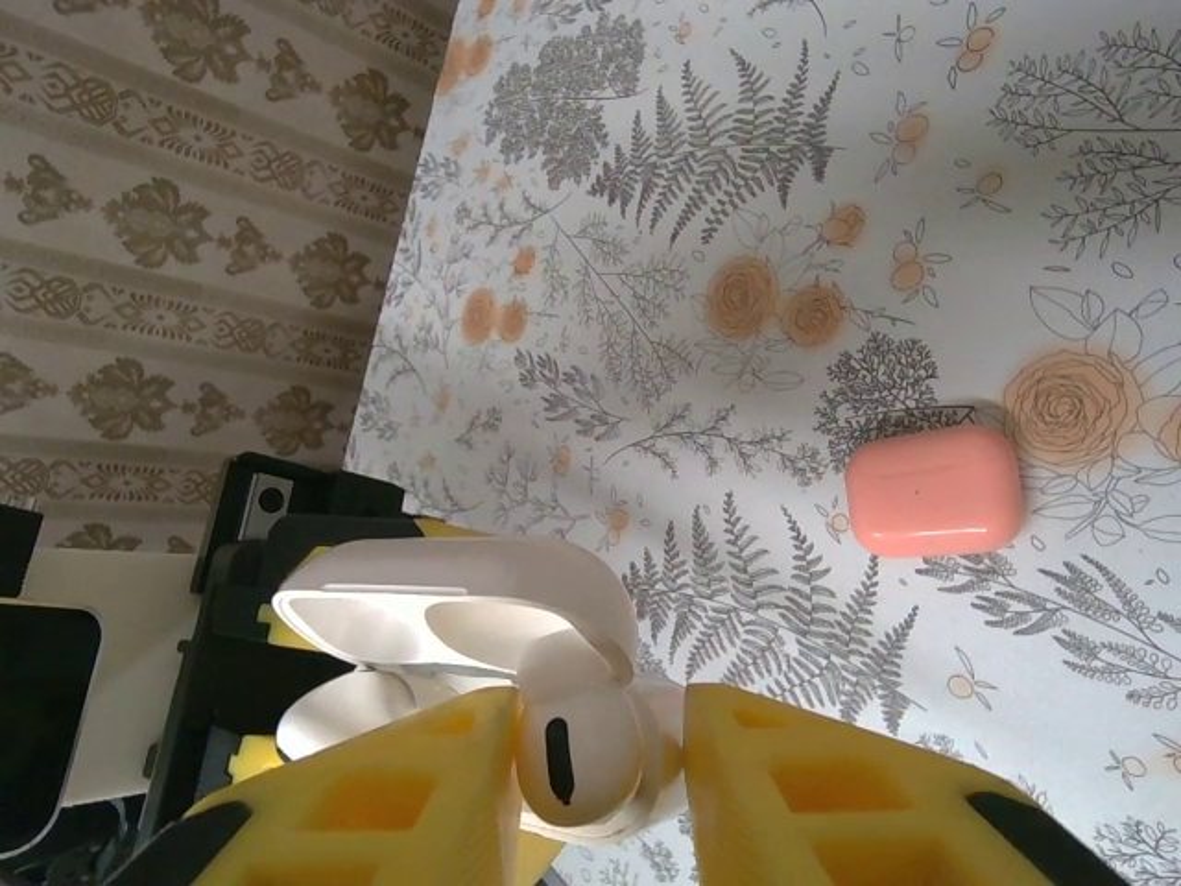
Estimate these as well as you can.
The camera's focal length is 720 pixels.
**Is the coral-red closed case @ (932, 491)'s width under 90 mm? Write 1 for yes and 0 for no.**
1

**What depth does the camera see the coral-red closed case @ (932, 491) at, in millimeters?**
250 mm

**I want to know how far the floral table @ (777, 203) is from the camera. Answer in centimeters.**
33.3 cm

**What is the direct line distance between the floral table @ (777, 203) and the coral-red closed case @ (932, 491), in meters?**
0.156 m

